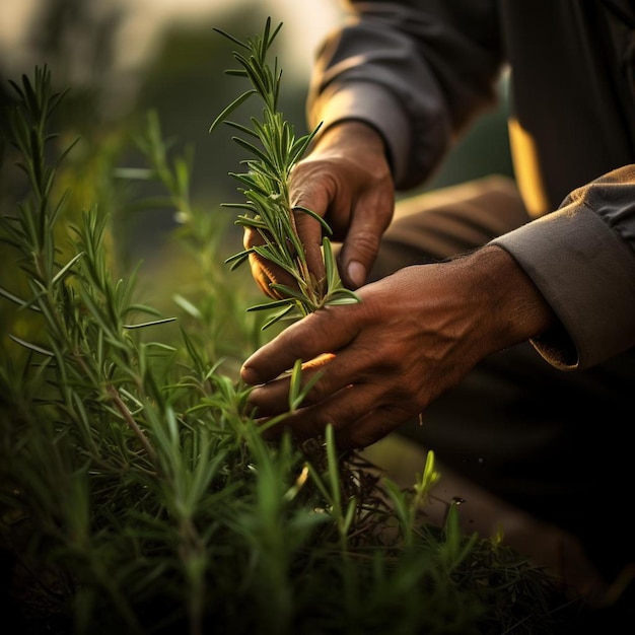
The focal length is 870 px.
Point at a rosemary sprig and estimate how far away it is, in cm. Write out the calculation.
Location: (277, 189)
Edges: (247, 40), (301, 313)
Apparent size = sqrt((301 - 247)^2 + (313 - 40)^2) = 278 px
True size: about 17.0 cm
Depth = focal length * true size / apparent size = 870 * 17.0 / 278 = 53.2 cm
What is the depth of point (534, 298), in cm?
59.0
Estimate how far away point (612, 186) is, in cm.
59.8
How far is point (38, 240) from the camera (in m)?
0.471
